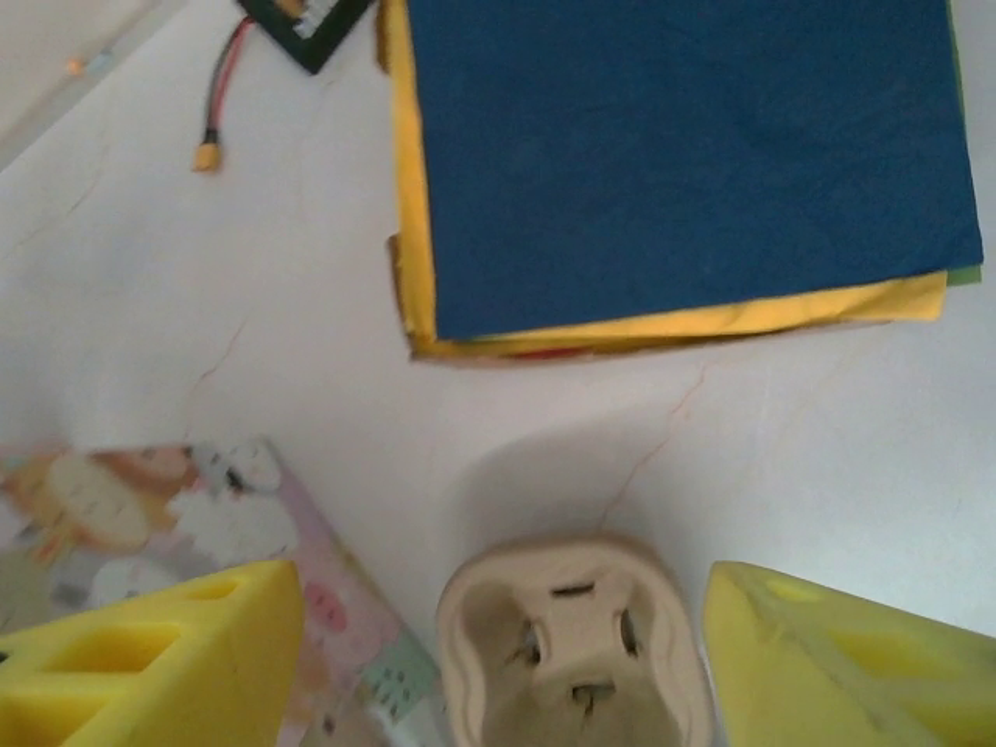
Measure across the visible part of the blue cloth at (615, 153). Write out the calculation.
Real span ≈ 19.6 cm
Opposite edges: (427, 170), (961, 123)
Span in the image = √((961 - 427)² + (170 - 123)²) = 536 px
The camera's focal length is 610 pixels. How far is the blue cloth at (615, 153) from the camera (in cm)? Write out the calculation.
Depth = focal length × real span / span in the image = 610 × 19.6 / 536 = 22.3 cm
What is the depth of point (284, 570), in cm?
8.8
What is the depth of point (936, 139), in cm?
19.4
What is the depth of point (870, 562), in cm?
26.0
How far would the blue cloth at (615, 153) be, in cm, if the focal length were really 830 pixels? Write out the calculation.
Depth = focal length × real span / span in the image = 830 × 19.6 / 536 = 30.4 cm
